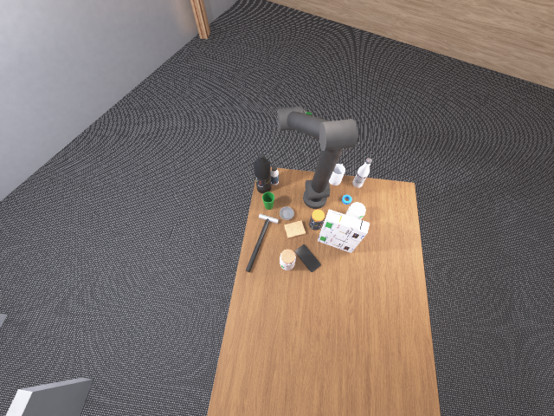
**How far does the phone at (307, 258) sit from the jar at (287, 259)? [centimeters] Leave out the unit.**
17

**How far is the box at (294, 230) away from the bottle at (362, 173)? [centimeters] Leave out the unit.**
49

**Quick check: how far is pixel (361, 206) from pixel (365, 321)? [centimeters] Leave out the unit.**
57

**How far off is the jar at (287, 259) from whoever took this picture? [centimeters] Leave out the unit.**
126

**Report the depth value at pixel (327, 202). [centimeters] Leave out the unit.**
155

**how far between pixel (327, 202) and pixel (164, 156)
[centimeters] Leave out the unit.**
186

